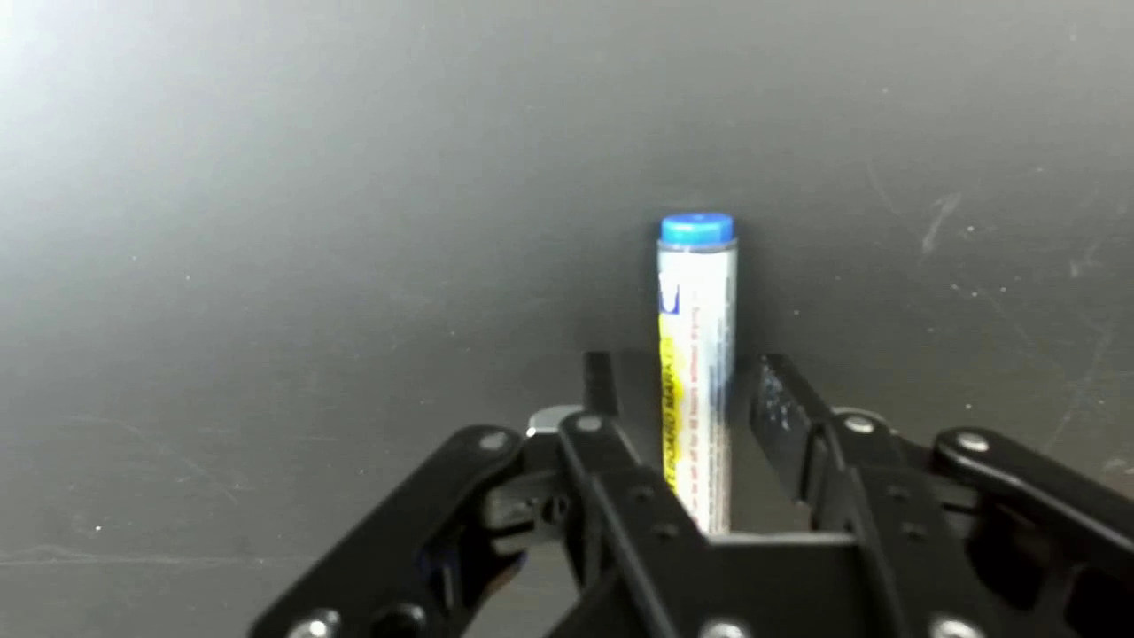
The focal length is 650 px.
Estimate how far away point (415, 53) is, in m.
0.158
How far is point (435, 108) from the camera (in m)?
0.161
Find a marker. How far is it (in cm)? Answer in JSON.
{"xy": [697, 311], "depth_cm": 16.1}
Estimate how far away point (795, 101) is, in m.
0.157
